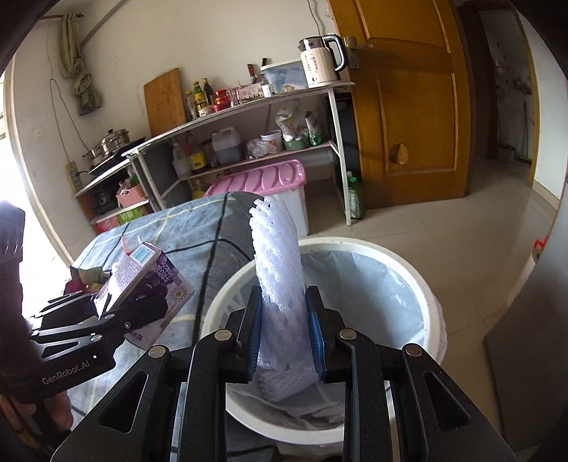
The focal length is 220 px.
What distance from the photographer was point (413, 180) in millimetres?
1078

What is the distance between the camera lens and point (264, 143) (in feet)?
3.81

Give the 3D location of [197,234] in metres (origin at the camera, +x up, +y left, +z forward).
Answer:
(0.008, 0.156, 0.382)

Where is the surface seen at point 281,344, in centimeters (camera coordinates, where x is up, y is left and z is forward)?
(-5.0, 0.0, 9.6)

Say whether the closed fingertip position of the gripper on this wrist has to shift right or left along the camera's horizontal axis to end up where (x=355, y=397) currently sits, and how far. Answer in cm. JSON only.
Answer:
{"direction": "right", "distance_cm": 1.9}

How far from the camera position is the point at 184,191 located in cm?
140.2

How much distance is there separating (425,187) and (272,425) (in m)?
1.38

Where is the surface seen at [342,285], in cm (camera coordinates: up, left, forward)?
(-6.6, -8.5, 29.7)

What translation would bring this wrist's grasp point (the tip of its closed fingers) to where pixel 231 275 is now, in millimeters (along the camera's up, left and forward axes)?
(-18, 76, 184)

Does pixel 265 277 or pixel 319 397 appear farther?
pixel 319 397

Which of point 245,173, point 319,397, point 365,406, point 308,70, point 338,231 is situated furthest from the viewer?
point 245,173

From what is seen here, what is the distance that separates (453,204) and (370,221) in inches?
24.45

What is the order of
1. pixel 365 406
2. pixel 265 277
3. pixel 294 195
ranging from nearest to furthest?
pixel 365 406
pixel 265 277
pixel 294 195

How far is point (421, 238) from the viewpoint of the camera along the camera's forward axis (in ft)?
3.08

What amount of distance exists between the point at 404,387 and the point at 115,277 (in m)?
0.19

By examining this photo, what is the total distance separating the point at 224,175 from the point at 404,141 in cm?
111.0

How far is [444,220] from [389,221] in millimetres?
351

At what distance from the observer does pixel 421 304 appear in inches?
7.04

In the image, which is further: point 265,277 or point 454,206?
point 454,206

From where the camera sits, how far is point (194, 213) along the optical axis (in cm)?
46.4

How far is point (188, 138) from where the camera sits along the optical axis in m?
1.15

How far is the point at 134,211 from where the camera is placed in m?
1.17

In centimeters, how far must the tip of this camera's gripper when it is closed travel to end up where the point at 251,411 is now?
11.1

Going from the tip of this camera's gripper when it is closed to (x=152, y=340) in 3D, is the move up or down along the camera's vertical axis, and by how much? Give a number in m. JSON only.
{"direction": "down", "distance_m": 0.044}

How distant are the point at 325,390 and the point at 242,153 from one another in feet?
4.20

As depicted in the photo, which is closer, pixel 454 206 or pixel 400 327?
pixel 400 327

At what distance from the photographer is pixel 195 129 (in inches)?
46.64
